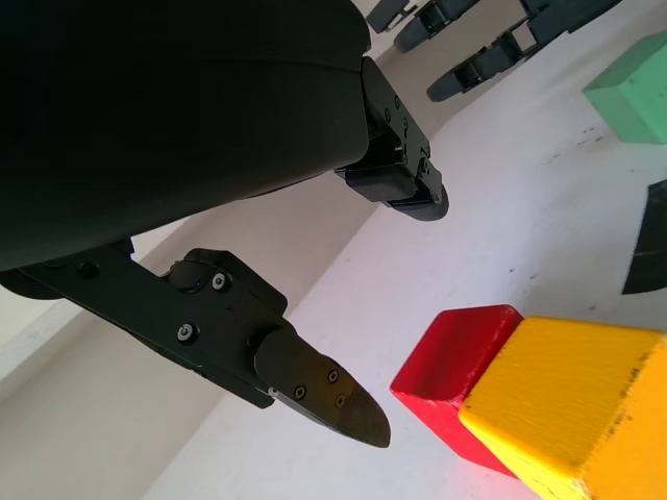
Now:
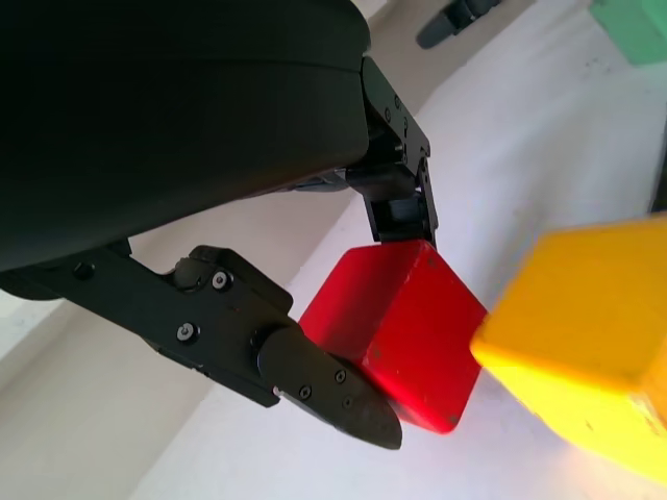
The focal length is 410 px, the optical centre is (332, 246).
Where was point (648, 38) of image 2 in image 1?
[633, 124]
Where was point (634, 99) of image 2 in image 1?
[620, 177]
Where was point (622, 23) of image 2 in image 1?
[611, 109]
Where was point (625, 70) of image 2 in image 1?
[615, 146]
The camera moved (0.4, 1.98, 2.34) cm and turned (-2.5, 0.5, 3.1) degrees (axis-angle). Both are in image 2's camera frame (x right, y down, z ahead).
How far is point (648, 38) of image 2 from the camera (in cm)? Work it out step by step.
Same point in image 1: (633, 124)
Lens distortion: small
Corrected for the turn = (633, 124) rotated by (2.5, -0.5, -3.1) degrees = (624, 89)
Disparity in y = 89 - 38 = 51 px
Pixels from centre = 89 - 246 = -157 px
Depth = (focal length × move down - pixels from centre × move ahead) / disparity = (410 × 1.98 - (-157) × 2.34) / 51 = (811.8 - (-367.38)) / 51 = 1179.18 / 51 = 23.1 cm
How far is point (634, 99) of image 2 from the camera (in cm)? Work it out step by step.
Same point in image 1: (620, 177)
Lens distortion: small
Corrected for the turn = (620, 177) rotated by (2.5, -0.5, -3.1) degrees = (613, 143)
Disparity in y = 143 - 99 = 44 px
Pixels from centre = 143 - 246 = -103 px
Depth = (focal length × move down - pixels from centre × move ahead) / disparity = (410 × 1.98 - (-103) × 2.34) / 44 = (811.8 - (-241.02)) / 44 = 1052.82 / 44 = 23.9 cm
